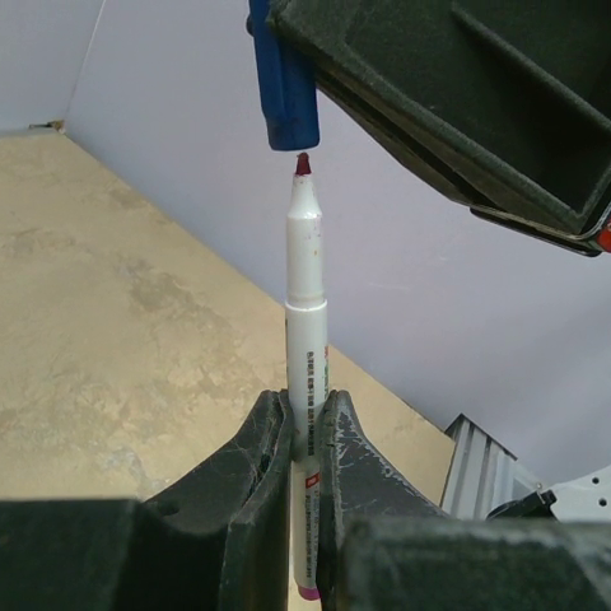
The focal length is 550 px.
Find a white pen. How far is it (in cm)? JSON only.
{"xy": [307, 315], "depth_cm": 12.2}
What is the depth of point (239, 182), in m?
0.749
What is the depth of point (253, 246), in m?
0.776
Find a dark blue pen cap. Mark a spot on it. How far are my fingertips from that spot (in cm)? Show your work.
Where the fingertips would meet: at (312, 400), depth ≈ 14.8 cm
Dark blue pen cap: at (285, 69), depth ≈ 10.4 cm
Ahead = object depth - fingertip depth = 10.4 - 14.8 = -4.4 cm
Right of the fingertips ≈ -0.3 cm
Down from the fingertips ≈ -7.0 cm
Distance = sqrt(ahead^2 + right^2 + down^2) = sqrt((-4.4)^2 + (-0.3)^2 + (-7.0)^2) = 8.3 cm
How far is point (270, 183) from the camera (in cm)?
73.5
